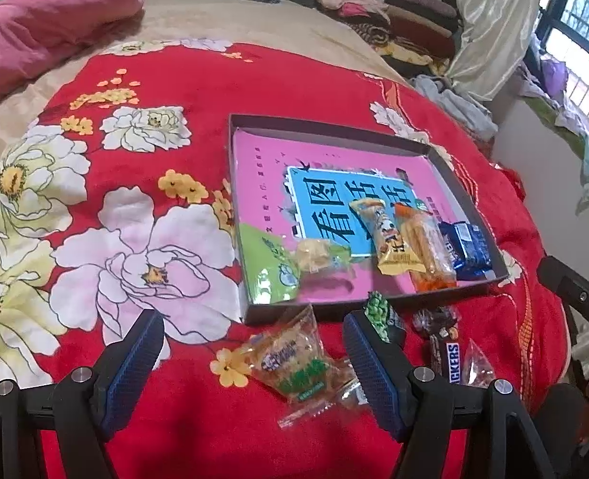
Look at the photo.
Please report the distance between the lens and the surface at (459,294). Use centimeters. 25
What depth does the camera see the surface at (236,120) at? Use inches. 12
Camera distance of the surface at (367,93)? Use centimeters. 54
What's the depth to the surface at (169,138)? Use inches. 11
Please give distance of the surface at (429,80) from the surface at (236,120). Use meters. 1.58
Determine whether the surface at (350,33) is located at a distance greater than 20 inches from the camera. yes
